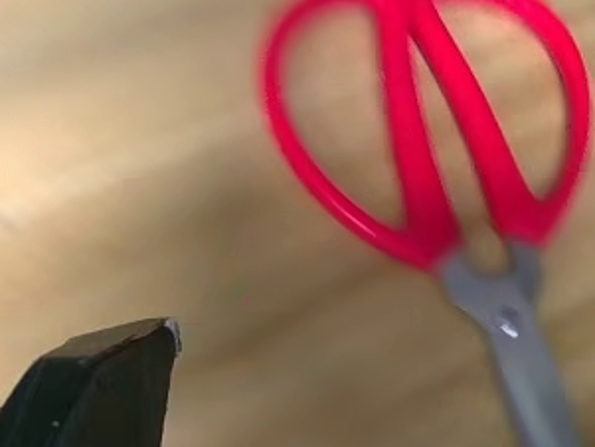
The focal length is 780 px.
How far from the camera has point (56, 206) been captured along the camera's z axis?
0.624 feet

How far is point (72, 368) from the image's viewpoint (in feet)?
0.261

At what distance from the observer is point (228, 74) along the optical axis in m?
0.206

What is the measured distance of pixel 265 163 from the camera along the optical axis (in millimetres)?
196

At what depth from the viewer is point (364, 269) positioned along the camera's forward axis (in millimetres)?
185

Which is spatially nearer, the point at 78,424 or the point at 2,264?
the point at 78,424

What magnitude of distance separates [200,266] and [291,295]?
0.073 ft

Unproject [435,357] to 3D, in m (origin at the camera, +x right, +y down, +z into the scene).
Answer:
(0.032, 0.031, 0.176)

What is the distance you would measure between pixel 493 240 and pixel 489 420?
0.044 metres

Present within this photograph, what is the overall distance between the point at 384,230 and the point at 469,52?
0.198 feet

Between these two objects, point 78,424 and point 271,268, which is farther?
point 271,268

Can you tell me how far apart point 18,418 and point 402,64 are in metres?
0.149

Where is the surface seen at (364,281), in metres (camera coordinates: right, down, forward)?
(0.016, 0.014, 0.183)

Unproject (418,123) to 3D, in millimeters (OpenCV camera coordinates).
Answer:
(30, -25, 194)

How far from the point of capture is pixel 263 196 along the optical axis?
0.630 ft

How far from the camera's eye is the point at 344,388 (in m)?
0.172

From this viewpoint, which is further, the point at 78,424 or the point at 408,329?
the point at 408,329

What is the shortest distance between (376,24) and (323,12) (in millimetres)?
15

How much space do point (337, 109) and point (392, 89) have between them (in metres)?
0.015

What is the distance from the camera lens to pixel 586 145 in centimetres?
19.7

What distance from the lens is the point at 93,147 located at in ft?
0.644
